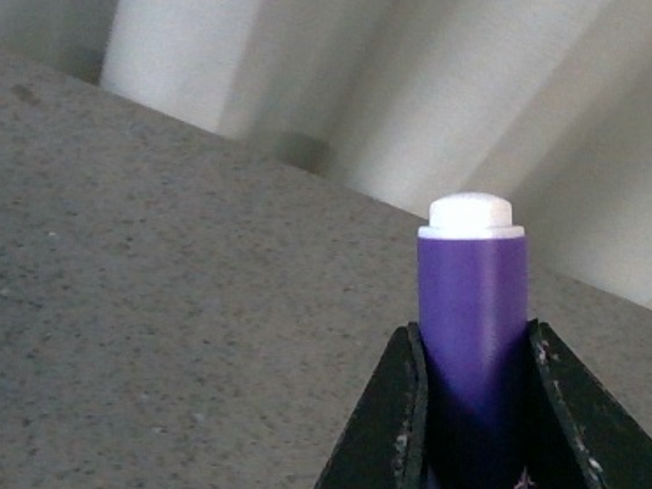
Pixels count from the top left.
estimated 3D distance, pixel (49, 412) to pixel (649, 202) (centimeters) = 33.9
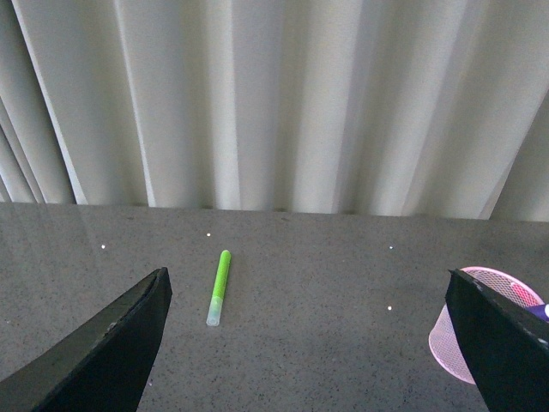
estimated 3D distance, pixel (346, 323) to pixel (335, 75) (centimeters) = 35.6
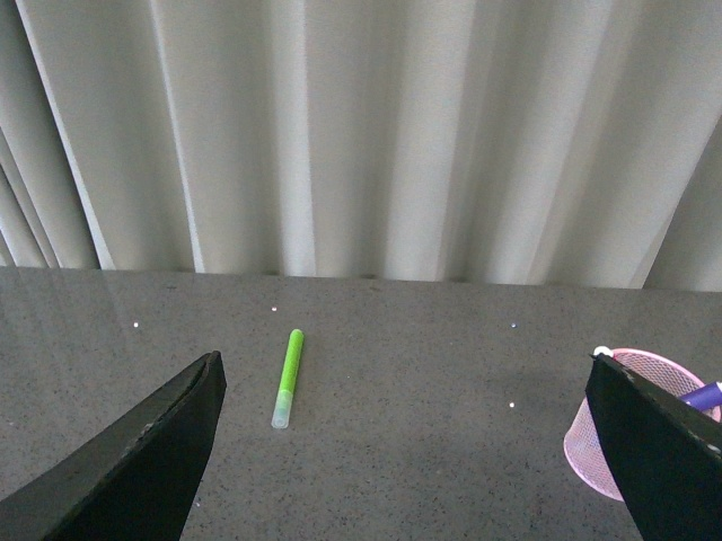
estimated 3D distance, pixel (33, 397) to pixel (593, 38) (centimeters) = 69.1
